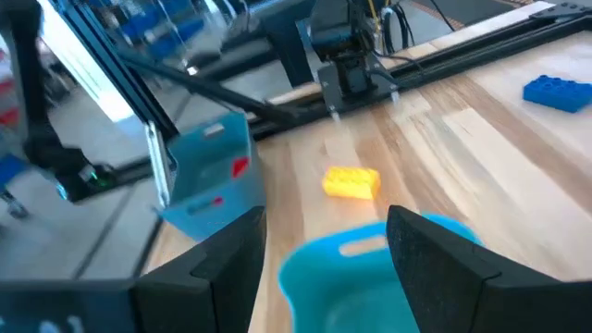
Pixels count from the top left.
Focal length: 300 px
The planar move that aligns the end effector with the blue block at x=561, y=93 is 307 millimeters to the right and 16 millimeters up.
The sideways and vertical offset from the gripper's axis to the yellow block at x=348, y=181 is 48 millimeters to the right and 88 millimeters down.
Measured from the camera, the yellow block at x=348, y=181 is 368 millimeters away.
